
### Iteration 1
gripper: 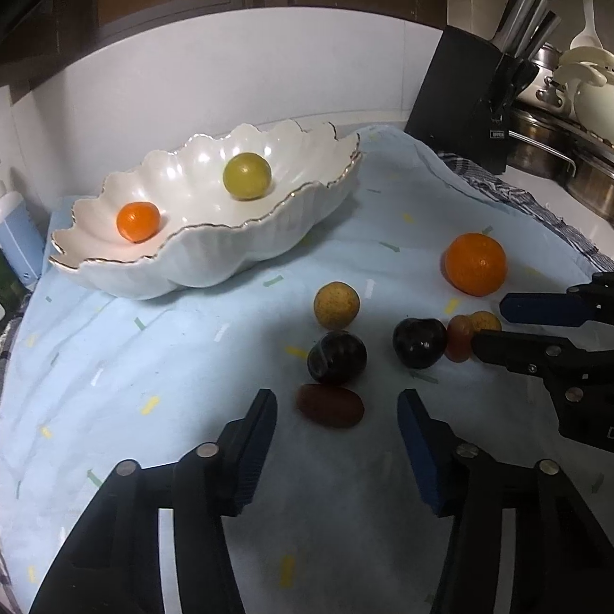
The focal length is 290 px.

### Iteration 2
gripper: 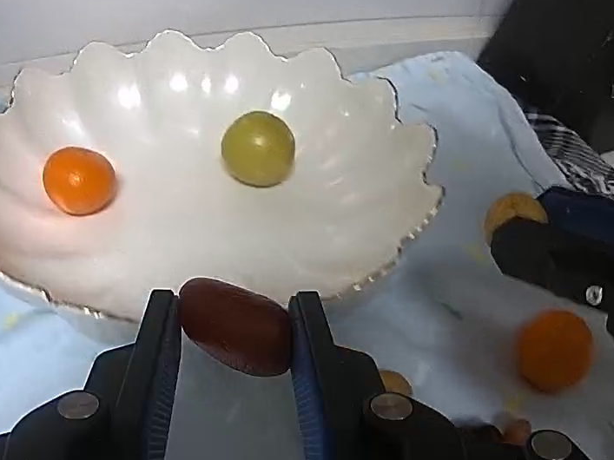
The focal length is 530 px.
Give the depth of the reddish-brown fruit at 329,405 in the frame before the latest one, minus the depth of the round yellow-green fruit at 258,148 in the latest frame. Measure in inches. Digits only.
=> -8.3
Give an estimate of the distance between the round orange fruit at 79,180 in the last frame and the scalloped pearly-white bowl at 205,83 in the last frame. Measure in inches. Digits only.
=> 5.6
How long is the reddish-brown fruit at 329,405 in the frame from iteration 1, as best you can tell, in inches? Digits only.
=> 1.2
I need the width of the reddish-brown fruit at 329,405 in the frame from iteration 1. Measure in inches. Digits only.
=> 0.8
